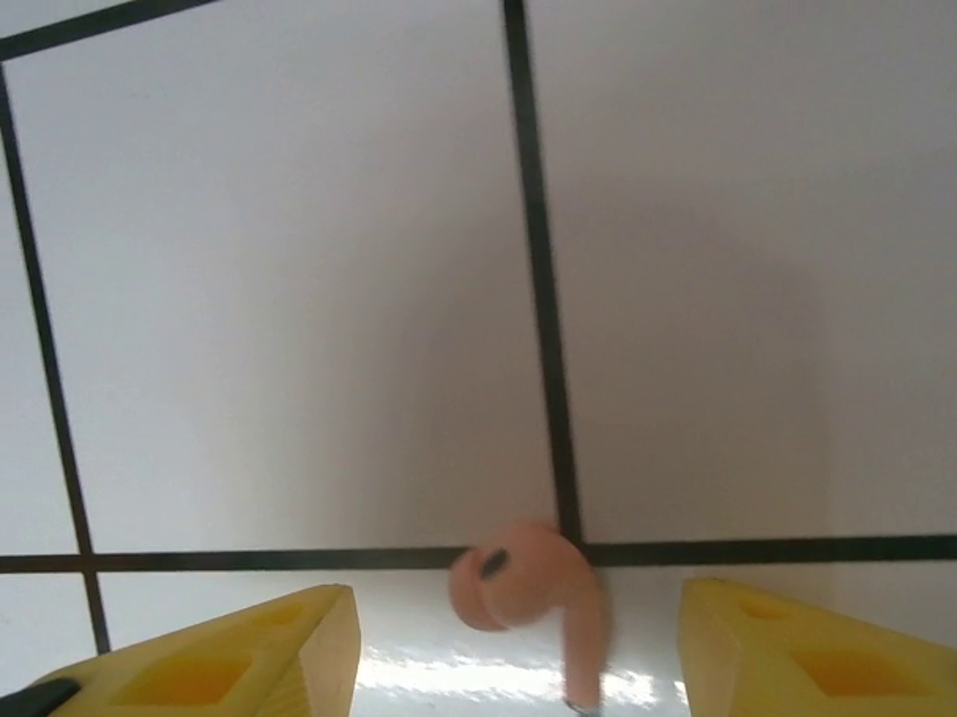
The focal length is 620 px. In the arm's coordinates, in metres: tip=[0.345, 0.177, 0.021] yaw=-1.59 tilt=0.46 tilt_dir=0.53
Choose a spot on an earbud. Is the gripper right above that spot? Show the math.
Earbud: pixel (530, 571)
Spot straight below the gripper: (517, 614)
Offset right in the image ≈ 0.003 m
Offset up in the image ≈ 0.008 m
Image right, in the arm's axes = (cos(yaw), sin(yaw)) = (cos(-1.59), sin(-1.59)) = (-0.019, -1.000)
Image up, in the arm's axes = (-sin(yaw), cos(yaw)) = (1.000, -0.019)
Move = offset right × image right + offset up × image up = 0.003 × (-0.019, -1.000) + 0.008 × (1.000, -0.019) = (0.008, -0.003) m
Goal = tip + move = (0.345, 0.177) + (0.008, -0.003) = (0.353, 0.174) m
Distance to move = √(0.008² + (-0.003)²) = 0.009 m
Lined up (within 0.02 m)? 0.009 < 0.02, so yes
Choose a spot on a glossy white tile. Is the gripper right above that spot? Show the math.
Glossy white tile: pixel (275, 185)
Spot straight below the gripper: (517, 614)
Offset right in the image ≈ -0.042 m
Offset up in the image ≈ 0.069 m
Image right, in the arm's axes = (cos(yaw), sin(yaw)) = (cos(-1.59), sin(-1.59)) = (-0.019, -1.000)
Image up, in the arm's axes = (-sin(yaw), cos(yaw)) = (1.000, -0.019)
Move = offset right × image right + offset up × image up = -0.042 × (-0.019, -1.000) + 0.069 × (1.000, -0.019) = (0.070, 0.041) m
Goal = tip + move = (0.345, 0.177) + (0.070, 0.041) = (0.415, 0.218) m
Distance to move = √(0.070² + 0.041²) = 0.081 m
Lined up (within 0.02 m)? 0.081 ≥ 0.02, so no
